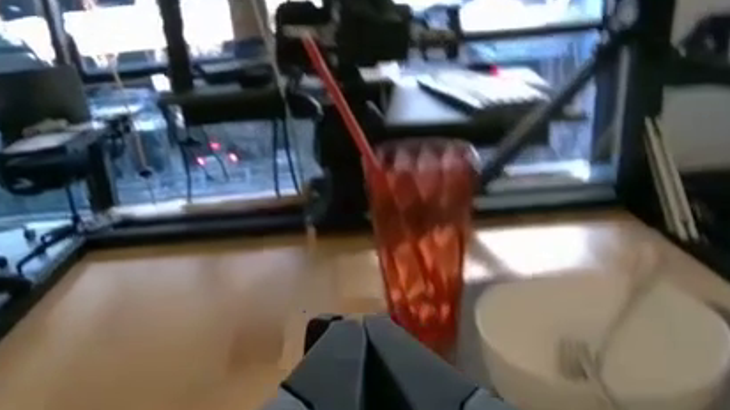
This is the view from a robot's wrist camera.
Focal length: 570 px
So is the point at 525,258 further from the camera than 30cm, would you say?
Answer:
Yes.
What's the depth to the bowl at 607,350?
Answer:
43.4cm.
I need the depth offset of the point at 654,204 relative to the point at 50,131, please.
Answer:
-130.0cm.
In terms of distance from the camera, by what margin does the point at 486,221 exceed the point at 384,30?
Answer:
25.3cm.
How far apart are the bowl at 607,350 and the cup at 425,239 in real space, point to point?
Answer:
15.6cm.
